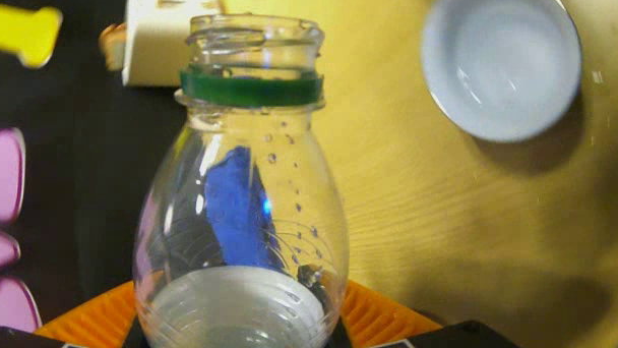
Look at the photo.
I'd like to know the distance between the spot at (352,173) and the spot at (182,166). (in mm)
227 millimetres
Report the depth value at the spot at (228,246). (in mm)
74 millimetres
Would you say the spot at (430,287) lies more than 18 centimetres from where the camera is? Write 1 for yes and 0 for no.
1
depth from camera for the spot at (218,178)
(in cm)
7.3 centimetres
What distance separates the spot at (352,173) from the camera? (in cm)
29.1 centimetres
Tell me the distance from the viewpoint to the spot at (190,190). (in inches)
2.9 inches
